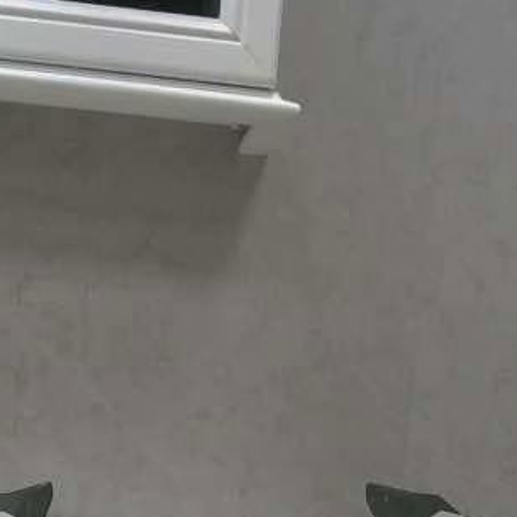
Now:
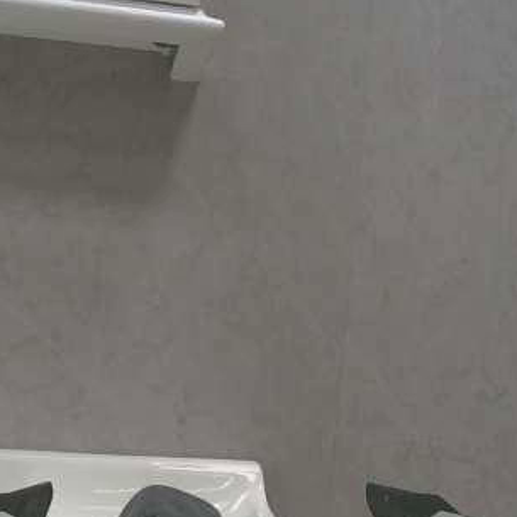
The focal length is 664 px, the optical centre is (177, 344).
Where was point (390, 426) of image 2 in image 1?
[457, 503]
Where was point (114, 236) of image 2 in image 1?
[179, 307]
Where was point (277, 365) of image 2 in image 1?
[341, 439]
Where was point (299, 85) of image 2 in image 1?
[366, 159]
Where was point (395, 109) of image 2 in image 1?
[464, 182]
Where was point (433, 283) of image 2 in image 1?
[501, 358]
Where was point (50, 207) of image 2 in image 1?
[116, 278]
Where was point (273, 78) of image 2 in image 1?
[341, 152]
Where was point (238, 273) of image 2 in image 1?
[302, 346]
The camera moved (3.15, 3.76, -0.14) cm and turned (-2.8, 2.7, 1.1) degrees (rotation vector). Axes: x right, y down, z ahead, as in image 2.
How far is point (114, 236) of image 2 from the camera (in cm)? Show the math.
Match in image 1: (179, 307)
Lens distortion: small
Without the rotation = (179, 307) rotated by (2.8, -2.7, -1.1) degrees = (147, 275)
Shift in y = 275 - 236 = 39 px
Pixels from centre = 275 - 344 = -69 px
Depth = (focal length * move down - pixels from centre * move ahead) / shift = (664 * 3.76 - (-69) * (-0.14)) / 39 = (2496.64 - 9.66) / 39 = 2486.98 / 39 = 63.8 cm
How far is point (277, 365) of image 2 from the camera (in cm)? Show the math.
Match in image 1: (341, 439)
Lens distortion: small
Without the rotation = (341, 439) rotated by (2.8, -2.7, -1.1) degrees = (309, 402)
Shift in y = 402 - 365 = 37 px
Pixels from centre = 402 - 344 = 58 px
Depth = (focal length * move down - pixels from centre * move ahead) / shift = (664 * 3.76 - 58 * (-0.14)) / 37 = (2496.64 - (-8.12)) / 37 = 2504.76 / 37 = 67.7 cm
